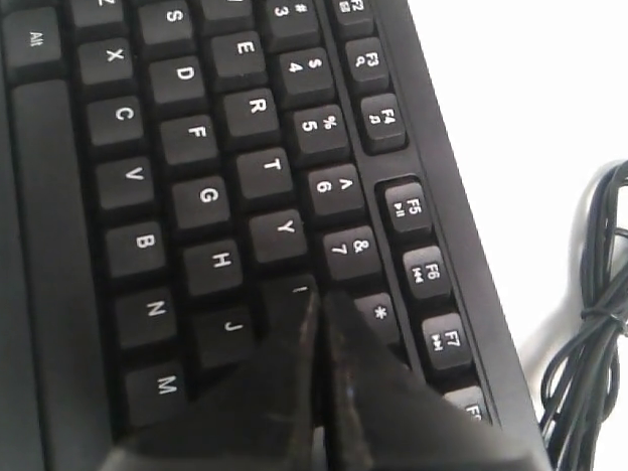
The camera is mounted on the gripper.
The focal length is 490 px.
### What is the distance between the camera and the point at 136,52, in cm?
14.7 cm or so.

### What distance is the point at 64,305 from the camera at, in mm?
131 mm from the camera.

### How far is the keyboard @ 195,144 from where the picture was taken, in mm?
140 mm, roughly.

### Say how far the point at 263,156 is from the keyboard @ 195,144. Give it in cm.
Roughly 1.9 cm.

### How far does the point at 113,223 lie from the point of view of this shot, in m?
The depth is 0.136 m.

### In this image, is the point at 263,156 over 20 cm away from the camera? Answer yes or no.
No

